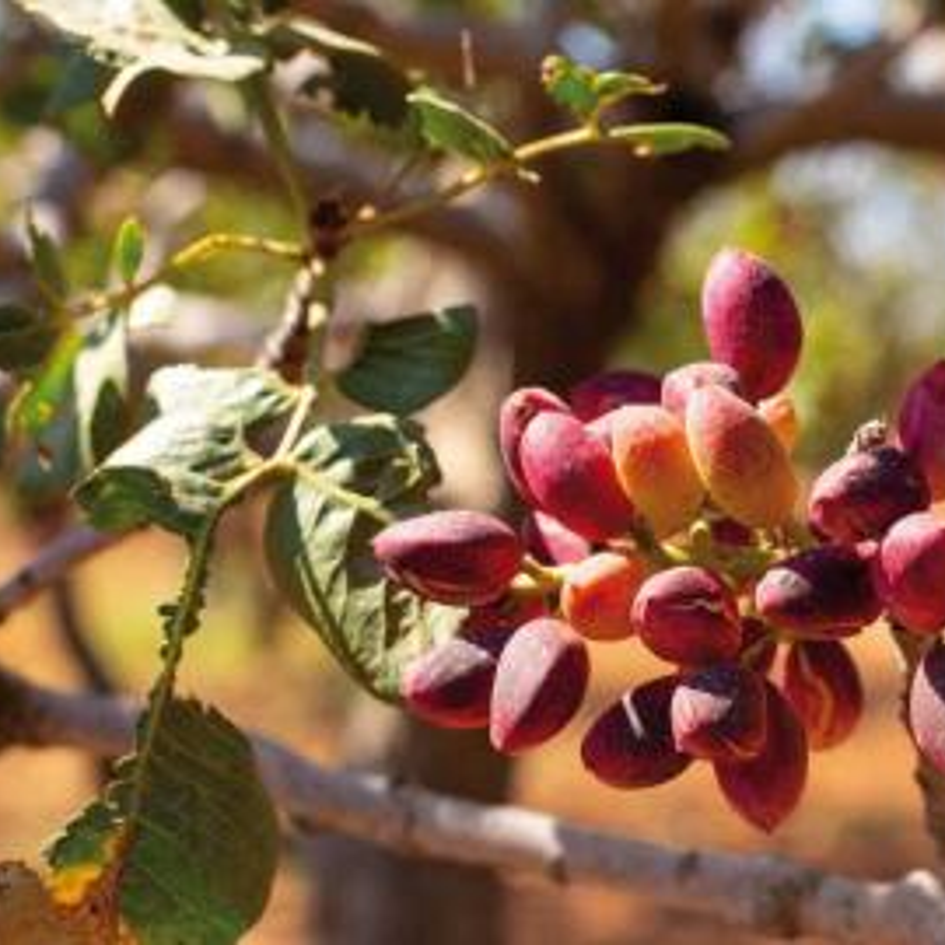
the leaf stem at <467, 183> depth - 440 mm
